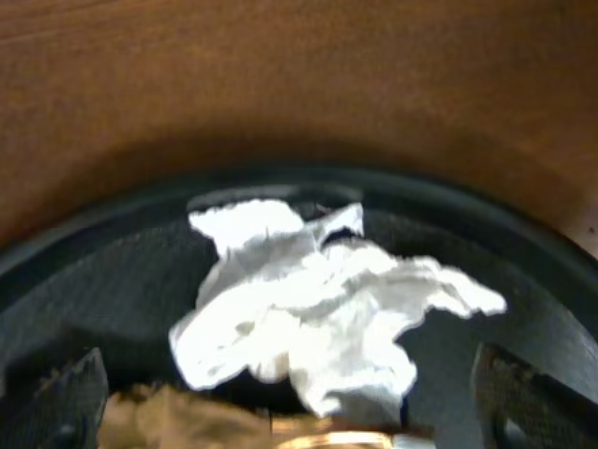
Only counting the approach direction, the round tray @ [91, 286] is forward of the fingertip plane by 2.7 in.
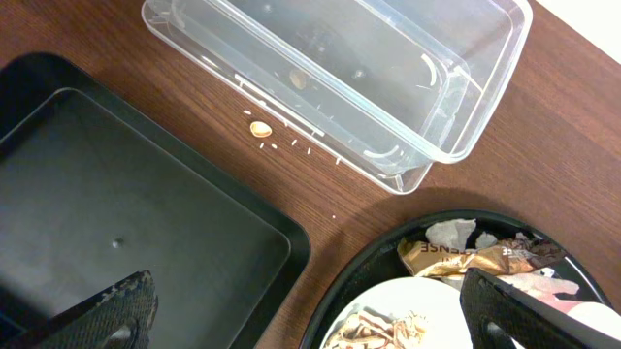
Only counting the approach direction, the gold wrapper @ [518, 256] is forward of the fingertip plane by 6.0 in.
